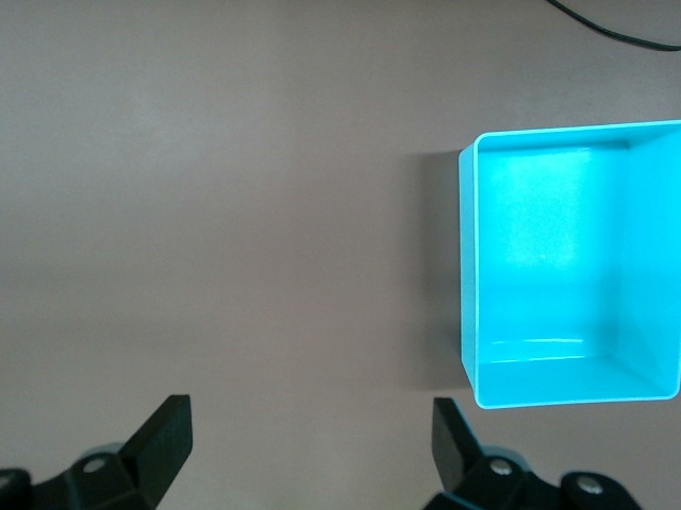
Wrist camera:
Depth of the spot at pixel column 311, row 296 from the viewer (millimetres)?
approx. 540 millimetres

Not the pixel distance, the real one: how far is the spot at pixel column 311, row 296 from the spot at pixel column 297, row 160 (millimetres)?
approx. 175 millimetres

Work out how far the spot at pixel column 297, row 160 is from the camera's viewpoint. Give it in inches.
approx. 20.1 inches

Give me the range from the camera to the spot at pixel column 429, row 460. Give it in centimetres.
approx. 57.3 centimetres

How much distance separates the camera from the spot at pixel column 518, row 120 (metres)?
approx. 0.504 metres

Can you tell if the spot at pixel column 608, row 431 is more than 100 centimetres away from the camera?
no

